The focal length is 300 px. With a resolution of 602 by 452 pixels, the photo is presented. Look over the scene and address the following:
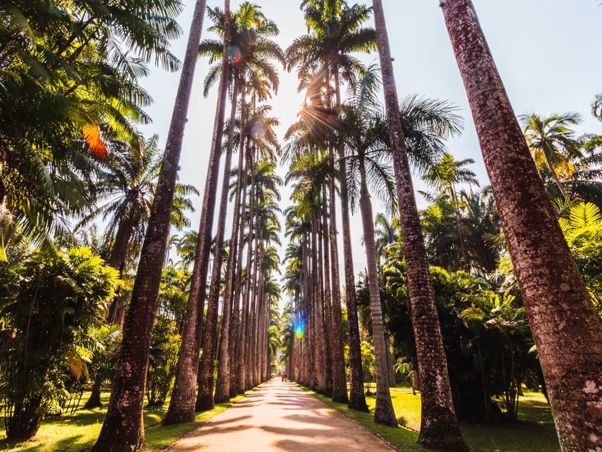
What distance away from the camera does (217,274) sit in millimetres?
14986

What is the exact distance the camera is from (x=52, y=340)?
26.1 ft

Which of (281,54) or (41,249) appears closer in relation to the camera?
(41,249)

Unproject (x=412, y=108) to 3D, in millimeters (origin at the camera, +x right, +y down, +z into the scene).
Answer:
(4210, -4451, 11284)

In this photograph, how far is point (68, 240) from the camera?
27.8ft

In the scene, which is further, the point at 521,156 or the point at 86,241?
the point at 86,241

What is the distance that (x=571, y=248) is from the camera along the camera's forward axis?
7329 mm

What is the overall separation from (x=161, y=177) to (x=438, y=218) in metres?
31.2

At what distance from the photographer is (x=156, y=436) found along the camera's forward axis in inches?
300

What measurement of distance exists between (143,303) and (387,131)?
10.6 metres

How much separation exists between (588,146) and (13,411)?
36619mm

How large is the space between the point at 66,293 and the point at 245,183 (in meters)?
15.6

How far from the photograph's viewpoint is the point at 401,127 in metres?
9.37

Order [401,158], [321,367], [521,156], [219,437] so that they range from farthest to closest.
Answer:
[321,367]
[401,158]
[219,437]
[521,156]

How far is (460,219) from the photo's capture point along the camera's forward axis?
30.1 meters

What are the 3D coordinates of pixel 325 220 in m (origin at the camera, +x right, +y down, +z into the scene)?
(1.99, -0.45, 24.47)

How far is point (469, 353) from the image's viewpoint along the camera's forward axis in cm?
1022

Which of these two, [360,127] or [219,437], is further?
[360,127]

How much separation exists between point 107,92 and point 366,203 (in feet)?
33.0

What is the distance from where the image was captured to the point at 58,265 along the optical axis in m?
8.35

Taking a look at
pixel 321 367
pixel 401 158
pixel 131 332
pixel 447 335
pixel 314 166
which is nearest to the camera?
pixel 131 332

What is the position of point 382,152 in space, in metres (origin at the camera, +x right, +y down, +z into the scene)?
(3.49, -3.15, 12.85)

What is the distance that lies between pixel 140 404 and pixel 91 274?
4.74 meters
